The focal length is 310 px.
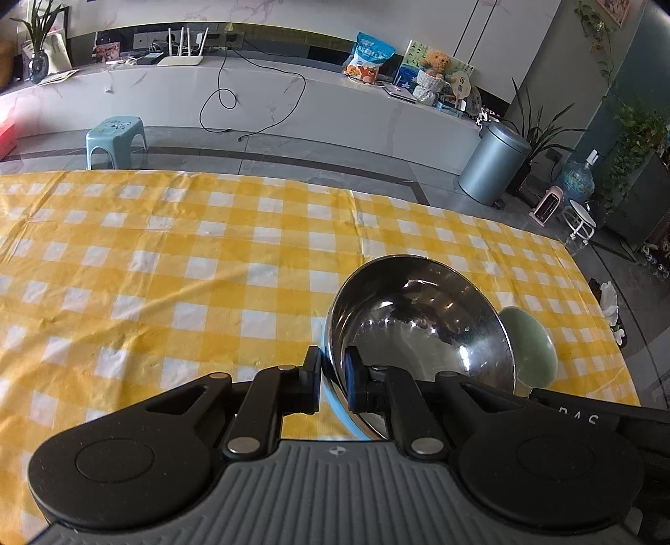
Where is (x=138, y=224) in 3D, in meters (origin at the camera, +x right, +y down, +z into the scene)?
(-0.214, -0.060, 0.286)

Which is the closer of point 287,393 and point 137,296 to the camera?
point 287,393

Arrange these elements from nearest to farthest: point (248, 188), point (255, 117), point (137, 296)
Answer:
point (137, 296) → point (248, 188) → point (255, 117)

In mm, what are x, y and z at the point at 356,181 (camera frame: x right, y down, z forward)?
(81, -388, 1187)

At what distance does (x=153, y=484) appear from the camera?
0.04 meters

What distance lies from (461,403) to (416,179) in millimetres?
1403

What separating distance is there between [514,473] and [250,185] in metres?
0.39

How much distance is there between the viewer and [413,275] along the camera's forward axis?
7.95 inches

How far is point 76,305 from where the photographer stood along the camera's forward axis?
21.0cm

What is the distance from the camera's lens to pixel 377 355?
0.18 m

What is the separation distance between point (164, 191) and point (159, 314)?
17.4 centimetres

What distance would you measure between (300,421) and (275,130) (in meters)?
1.28

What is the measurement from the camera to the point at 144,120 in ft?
3.45

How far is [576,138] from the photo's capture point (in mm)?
1545

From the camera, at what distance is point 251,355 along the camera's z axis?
0.784ft

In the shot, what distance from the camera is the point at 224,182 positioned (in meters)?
0.37

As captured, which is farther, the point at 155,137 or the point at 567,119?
the point at 567,119

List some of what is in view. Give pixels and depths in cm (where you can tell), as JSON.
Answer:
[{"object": "shiny steel bowl", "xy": [423, 323], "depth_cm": 20.3}, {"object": "grey bin", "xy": [492, 165], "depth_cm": 125.8}, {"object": "blue stool", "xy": [115, 140], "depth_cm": 78.4}, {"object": "white counter", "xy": [251, 100], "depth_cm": 110.9}, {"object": "yellow checked tablecloth", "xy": [168, 272], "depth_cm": 26.3}, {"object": "light blue plate", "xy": [335, 403]}]
